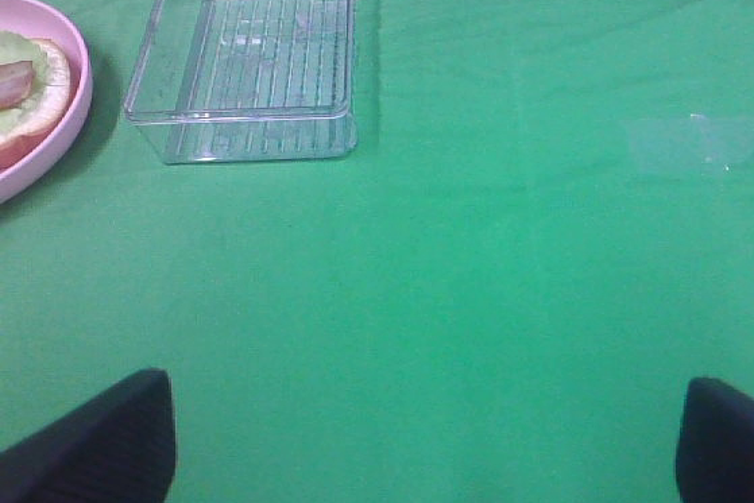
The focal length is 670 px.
The left-right offset of the slice at (29, 122) with respect to the end effector is 0.244 m to the left.
For the fingertips to be even with the slice at (29, 122), the arm must advance 0.327 m.
